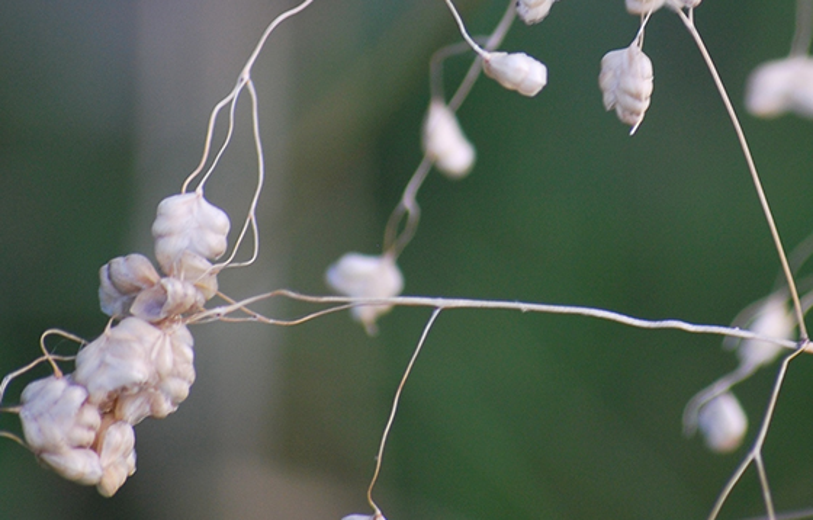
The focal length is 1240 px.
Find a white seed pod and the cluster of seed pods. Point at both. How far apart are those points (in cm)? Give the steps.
White seed pod: pixel (61, 427), depth ~ 6.7 cm
Cluster of seed pods: pixel (129, 352), depth ~ 6.7 cm
Difference across the image ~ 0.5 cm
Depth difference = 6.7 - 6.7 = 0.0 cm
Distance = sqrt(difference across the image**2 + depth difference**2) = sqrt(0.5**2 + 0.0**2) = 0.5 cm
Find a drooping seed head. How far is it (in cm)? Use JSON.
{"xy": [626, 83], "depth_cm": 7.0}
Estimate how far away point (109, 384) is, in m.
0.067
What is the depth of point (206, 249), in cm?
7.1
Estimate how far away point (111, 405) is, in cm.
6.9
